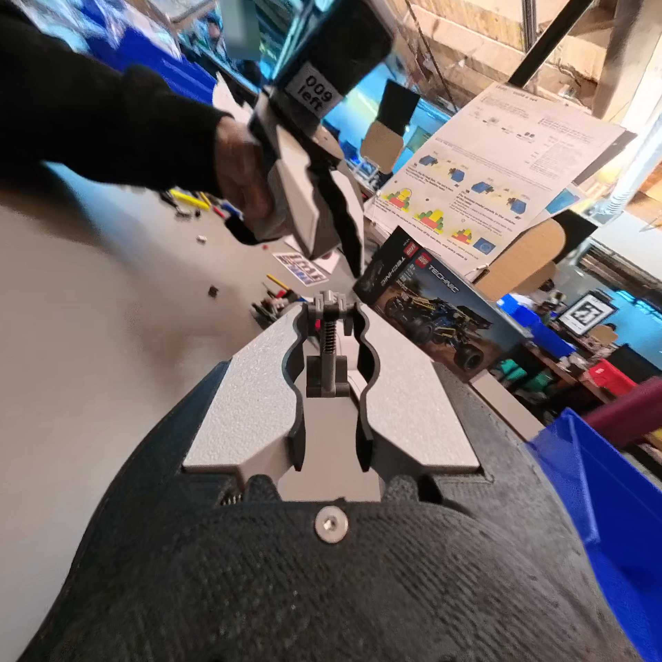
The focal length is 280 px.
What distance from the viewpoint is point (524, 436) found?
1.632 feet

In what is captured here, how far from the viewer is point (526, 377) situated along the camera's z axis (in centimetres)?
162.1

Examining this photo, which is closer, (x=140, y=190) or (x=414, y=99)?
(x=140, y=190)

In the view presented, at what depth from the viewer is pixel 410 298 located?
44.1cm

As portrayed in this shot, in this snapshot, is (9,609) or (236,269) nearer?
(9,609)

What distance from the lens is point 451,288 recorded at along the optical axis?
40.1cm

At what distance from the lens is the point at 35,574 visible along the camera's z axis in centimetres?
10.9

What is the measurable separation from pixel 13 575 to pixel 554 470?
0.378 metres

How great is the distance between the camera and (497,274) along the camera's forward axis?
48.7 cm

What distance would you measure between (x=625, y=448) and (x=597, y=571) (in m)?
1.568

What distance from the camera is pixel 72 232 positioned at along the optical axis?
244 millimetres

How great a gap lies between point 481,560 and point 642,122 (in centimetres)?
512.2

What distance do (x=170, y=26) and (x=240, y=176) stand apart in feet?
4.227

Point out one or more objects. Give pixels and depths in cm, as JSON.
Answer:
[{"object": "bench", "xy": [71, 322], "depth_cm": 18.8}, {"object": "grey lego assembly", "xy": [327, 344], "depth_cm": 14.5}]

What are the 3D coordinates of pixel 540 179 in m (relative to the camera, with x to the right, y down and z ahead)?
(0.386, -0.280, 0.512)

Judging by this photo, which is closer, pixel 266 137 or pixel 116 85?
pixel 266 137

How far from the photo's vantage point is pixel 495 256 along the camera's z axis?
49.4 centimetres

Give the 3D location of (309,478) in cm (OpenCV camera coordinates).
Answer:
(-1.6, 10.8, 20.5)
